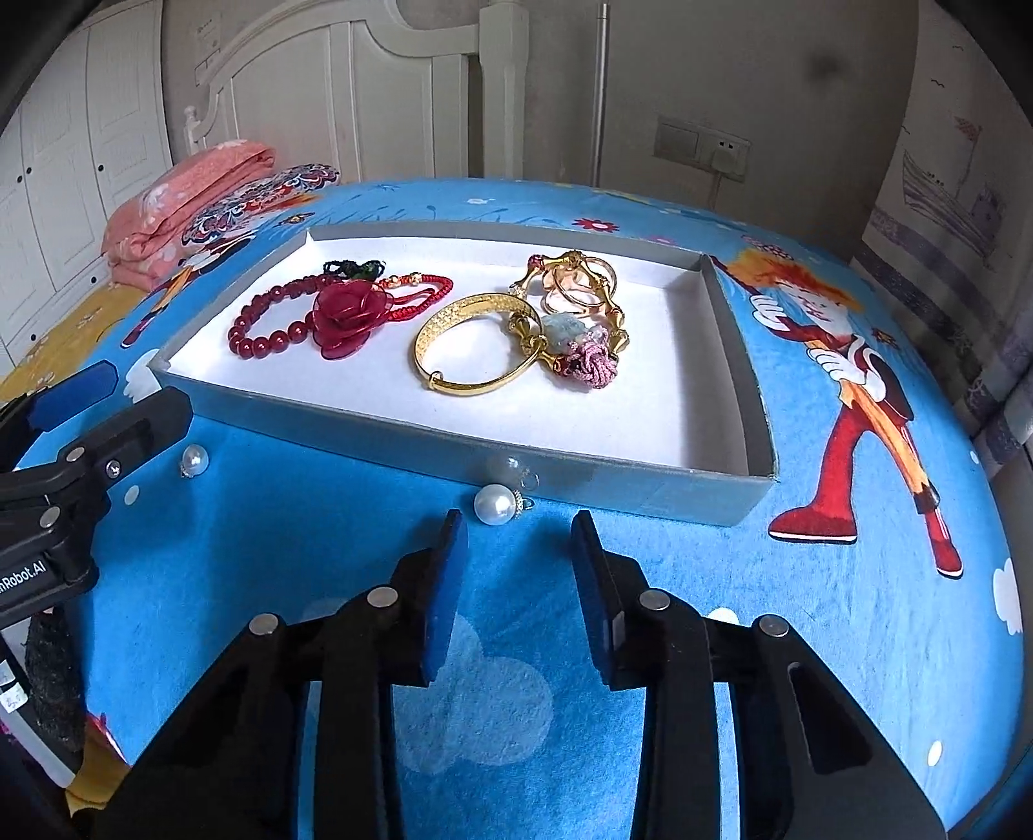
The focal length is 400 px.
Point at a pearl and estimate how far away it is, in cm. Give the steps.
Pixel: (492, 503)
Edges: (474, 504), (516, 504)
Apparent size = 516 - 474 = 42 px
Actual size ≈ 1.4 cm
Depth = focal length · actual size / apparent size = 400 · 1.4 / 42 = 13.3 cm
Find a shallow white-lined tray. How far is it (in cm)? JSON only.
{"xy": [669, 409], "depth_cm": 16.5}
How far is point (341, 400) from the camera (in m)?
0.17
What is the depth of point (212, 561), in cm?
11.4
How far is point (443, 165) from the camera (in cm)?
72.8
